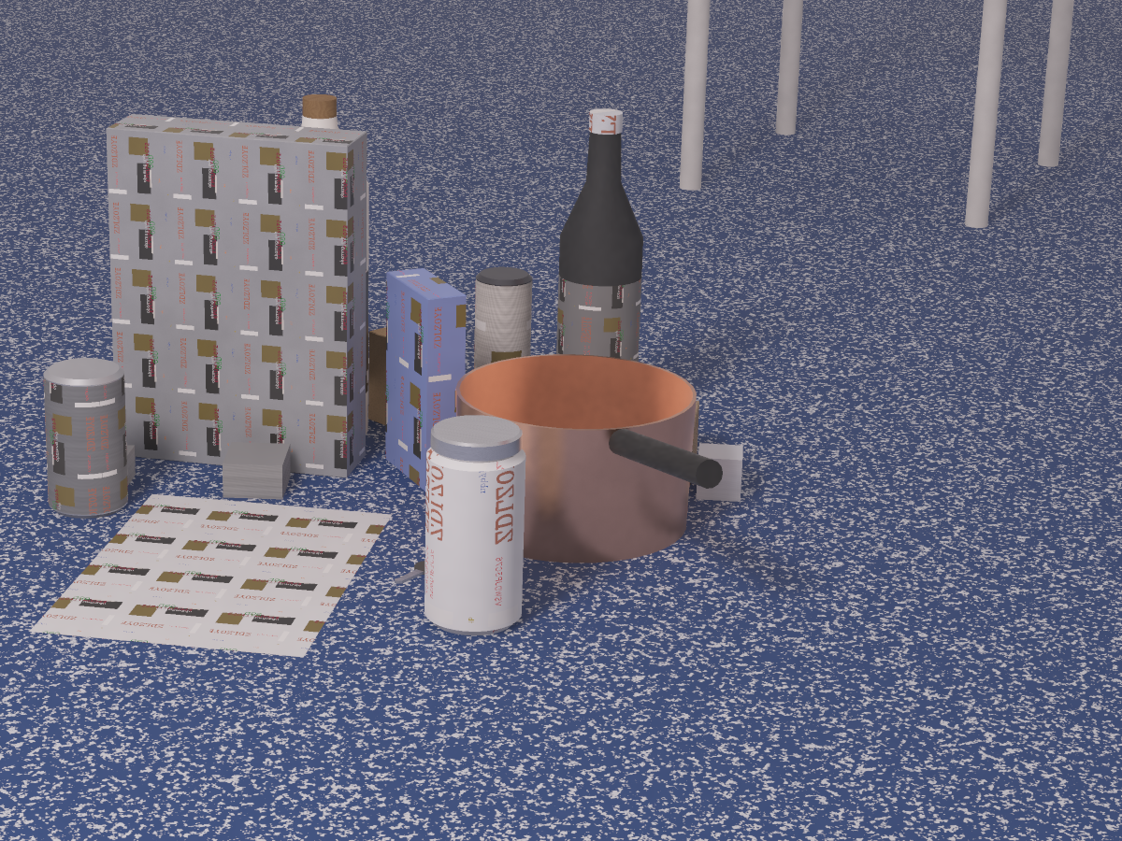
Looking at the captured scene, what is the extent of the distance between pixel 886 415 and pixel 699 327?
12.59 inches

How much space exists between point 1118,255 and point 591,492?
120.4 centimetres

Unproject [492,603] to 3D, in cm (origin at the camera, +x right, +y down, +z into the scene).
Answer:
(-5.1, 13.7, 187.8)

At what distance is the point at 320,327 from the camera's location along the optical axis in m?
2.16

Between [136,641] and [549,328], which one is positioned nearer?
[136,641]

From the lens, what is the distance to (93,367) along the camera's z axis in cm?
208.3

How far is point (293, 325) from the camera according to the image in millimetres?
2165

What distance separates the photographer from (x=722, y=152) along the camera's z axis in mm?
3455

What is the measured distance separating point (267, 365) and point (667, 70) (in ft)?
6.34

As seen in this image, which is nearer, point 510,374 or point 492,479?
point 492,479

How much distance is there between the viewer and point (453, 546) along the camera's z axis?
1.86m

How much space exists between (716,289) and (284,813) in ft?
4.28

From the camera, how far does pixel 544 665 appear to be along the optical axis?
1.84m

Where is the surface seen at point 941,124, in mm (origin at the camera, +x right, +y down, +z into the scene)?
(556, -433, 3671)

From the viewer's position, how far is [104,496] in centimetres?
208.7

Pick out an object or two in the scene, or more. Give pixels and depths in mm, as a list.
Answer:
- jar (474,524): 1854 mm
- cube (730,472): 2167 mm

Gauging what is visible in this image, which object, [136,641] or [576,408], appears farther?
[576,408]

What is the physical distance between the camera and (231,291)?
216.6cm
